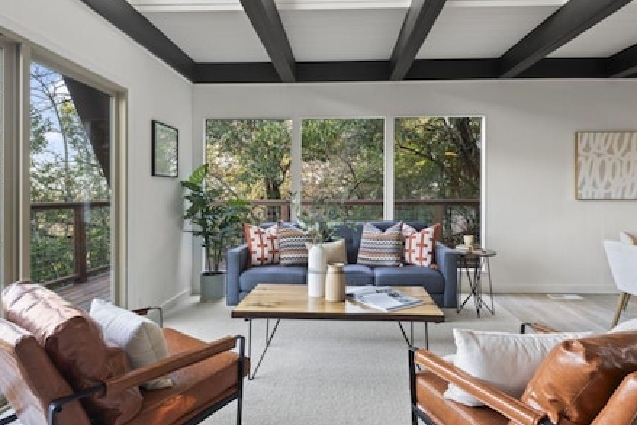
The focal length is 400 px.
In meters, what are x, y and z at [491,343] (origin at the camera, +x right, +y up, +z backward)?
(0.61, -0.46, -1.39)

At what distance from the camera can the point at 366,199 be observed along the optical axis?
4943 mm

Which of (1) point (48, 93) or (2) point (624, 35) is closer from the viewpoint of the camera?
(1) point (48, 93)

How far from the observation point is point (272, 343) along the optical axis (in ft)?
10.5

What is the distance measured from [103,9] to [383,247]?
10.2 feet

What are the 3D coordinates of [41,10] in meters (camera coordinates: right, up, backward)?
(-1.64, 1.20, -2.36)

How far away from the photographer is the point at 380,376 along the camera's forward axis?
264cm

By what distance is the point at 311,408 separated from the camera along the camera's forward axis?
226 centimetres

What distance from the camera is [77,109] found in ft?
9.49

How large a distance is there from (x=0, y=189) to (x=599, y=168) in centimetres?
564

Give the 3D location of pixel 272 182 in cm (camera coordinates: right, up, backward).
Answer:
(-58, 40, -505)

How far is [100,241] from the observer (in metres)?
3.22

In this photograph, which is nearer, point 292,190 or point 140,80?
point 140,80

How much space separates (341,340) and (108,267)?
2.02 m

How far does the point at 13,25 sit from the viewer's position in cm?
217

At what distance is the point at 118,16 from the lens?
3.03m

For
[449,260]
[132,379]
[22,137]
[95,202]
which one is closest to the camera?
[132,379]

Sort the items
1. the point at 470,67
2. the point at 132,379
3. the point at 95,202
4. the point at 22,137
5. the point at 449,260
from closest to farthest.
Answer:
the point at 132,379 < the point at 22,137 < the point at 95,202 < the point at 449,260 < the point at 470,67

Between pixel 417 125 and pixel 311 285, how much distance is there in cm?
284

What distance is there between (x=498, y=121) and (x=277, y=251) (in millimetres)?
3044

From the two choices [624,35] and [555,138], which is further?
[555,138]

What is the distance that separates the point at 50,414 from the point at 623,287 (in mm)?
3981

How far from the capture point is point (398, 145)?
4.88 m
